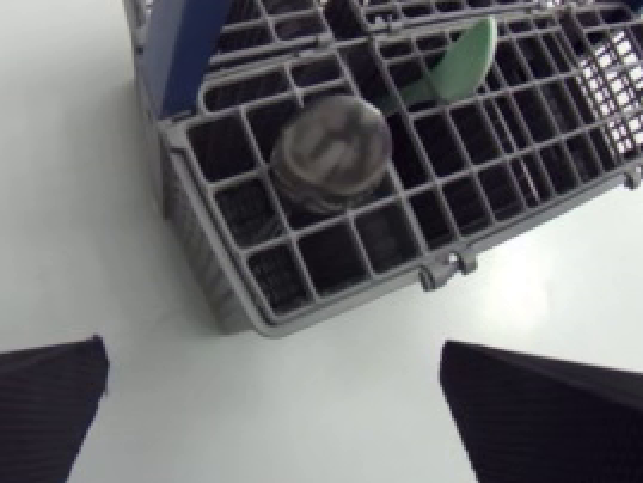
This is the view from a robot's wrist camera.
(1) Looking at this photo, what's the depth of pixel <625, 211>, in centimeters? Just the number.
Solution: 33.8
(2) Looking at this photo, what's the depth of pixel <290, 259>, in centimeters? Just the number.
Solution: 14.3
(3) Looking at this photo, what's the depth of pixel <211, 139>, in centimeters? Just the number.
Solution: 14.8
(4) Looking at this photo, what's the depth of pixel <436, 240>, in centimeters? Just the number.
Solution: 16.0
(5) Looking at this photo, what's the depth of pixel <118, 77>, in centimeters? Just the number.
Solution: 26.0
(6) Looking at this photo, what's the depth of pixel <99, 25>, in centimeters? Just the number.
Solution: 26.3
